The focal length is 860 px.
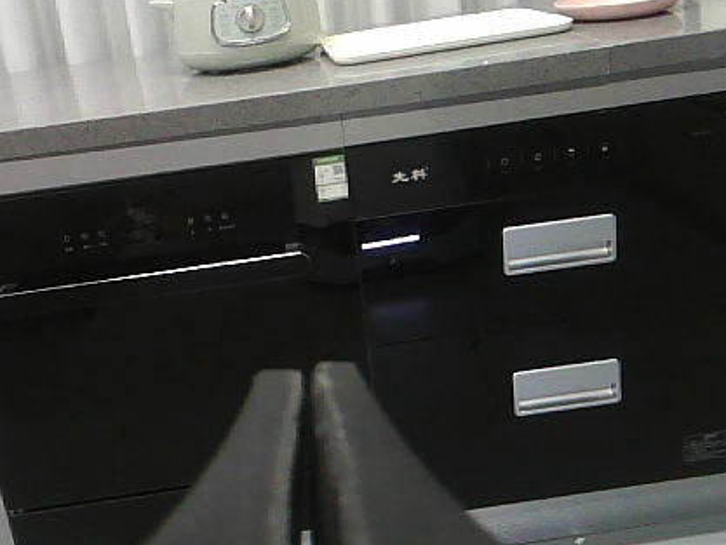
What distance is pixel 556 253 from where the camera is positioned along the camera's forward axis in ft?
4.199

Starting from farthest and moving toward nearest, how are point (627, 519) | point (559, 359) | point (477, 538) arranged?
1. point (627, 519)
2. point (559, 359)
3. point (477, 538)

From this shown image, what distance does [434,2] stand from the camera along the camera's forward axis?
1.739 metres

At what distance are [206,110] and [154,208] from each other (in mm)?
159

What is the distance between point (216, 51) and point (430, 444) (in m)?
0.692

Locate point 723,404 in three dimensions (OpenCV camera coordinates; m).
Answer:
(0.552, 0.201, 1.411)

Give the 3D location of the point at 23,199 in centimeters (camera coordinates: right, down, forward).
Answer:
(-46.2, -9.8, 114.9)

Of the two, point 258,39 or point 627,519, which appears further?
point 627,519

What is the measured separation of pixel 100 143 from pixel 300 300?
35.9 cm

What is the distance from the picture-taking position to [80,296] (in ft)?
3.916

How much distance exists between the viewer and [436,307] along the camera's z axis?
129.1cm

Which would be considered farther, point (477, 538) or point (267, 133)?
point (267, 133)

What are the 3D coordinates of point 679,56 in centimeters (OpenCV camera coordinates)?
(41.9, -28.8, 117.2)

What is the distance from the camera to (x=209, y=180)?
3.856ft

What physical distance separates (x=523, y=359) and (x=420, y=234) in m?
0.262

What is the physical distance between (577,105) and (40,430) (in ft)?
2.950

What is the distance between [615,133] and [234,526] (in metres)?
1.215

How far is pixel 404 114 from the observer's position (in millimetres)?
1169

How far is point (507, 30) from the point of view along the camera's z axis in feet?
4.318

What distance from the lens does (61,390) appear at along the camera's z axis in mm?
1255

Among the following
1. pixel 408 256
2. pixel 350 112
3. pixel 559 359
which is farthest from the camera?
pixel 559 359

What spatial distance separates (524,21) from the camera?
1.387 meters

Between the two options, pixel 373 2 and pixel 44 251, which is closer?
pixel 44 251
